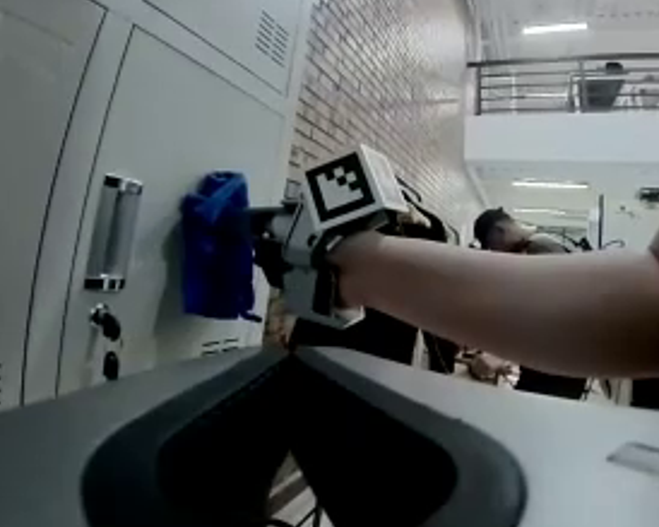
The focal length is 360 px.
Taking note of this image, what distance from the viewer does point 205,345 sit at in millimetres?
433

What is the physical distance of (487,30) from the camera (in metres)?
4.293

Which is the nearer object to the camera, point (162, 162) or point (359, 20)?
point (162, 162)

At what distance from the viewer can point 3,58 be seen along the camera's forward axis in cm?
17.6

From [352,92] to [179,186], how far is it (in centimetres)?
147.1

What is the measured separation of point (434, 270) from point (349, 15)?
65.41 inches

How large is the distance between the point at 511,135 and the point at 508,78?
905 mm

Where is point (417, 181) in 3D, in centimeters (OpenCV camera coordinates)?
(66.3, -59.2, 264.2)

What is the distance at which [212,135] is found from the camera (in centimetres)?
38.2

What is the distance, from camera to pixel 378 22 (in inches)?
69.58

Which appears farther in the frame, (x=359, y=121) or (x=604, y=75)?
(x=604, y=75)

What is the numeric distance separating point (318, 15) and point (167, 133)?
129.2 cm

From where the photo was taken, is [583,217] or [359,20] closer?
[359,20]

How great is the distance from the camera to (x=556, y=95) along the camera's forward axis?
3998 millimetres

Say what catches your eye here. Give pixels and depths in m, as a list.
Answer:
- handle [111,234]: 0.297 m
- cloth [217,244]: 0.381 m

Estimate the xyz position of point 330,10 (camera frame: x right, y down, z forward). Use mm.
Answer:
(27, -1089, 1330)

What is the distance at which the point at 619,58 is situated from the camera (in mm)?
3640

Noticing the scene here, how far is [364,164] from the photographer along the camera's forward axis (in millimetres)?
309
